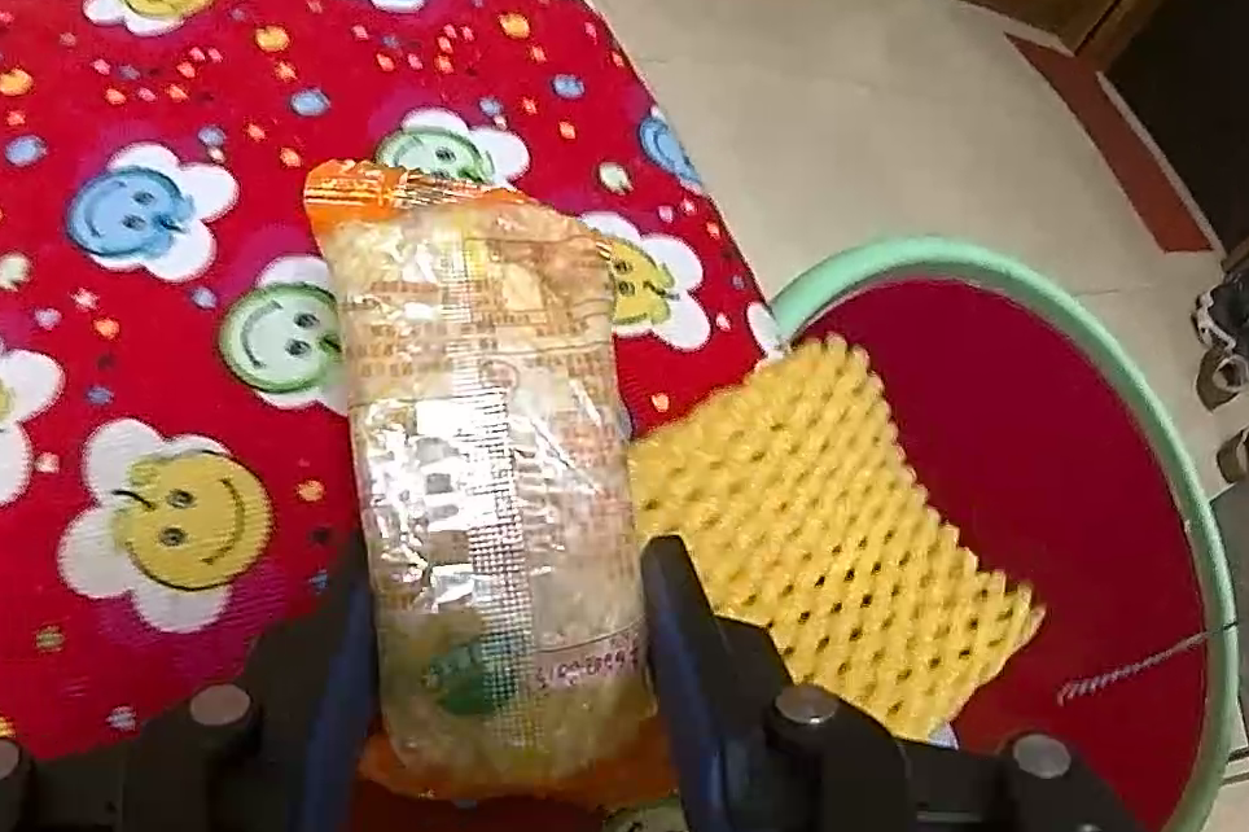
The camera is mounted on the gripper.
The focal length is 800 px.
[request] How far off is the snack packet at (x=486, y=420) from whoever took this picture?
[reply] 0.102m.
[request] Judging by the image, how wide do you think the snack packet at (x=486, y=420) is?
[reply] 0.037m.
